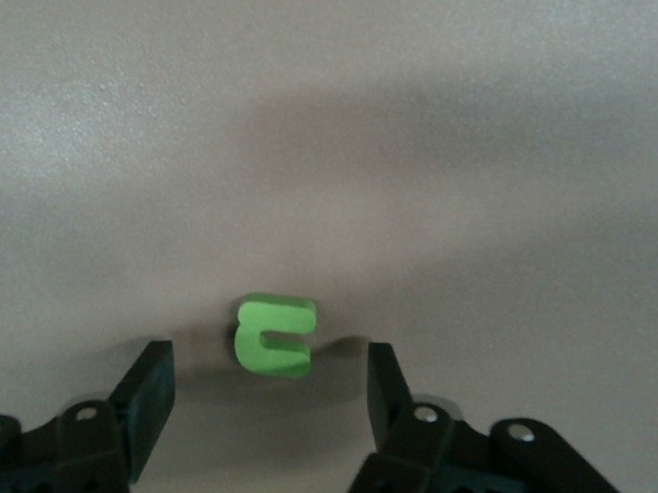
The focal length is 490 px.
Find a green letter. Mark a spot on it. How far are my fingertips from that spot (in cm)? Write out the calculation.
Where the fingertips would meet: pixel (269, 382), depth ~ 16.4 cm
Green letter: pixel (252, 336), depth ~ 15.2 cm
Forward = object depth - fingertip depth = 15.2 - 16.4 = -1.2 cm
Right of the fingertips ~ -0.4 cm
Down from the fingertips ~ -1.9 cm
Straight-line distance = sqrt(forward**2 + right**2 + down**2) = sqrt((-1.2)**2 + (-0.4)**2 + (-1.9)**2) = 2.3 cm
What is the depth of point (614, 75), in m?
0.149
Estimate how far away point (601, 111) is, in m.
0.150
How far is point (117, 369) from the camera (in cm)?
16.1
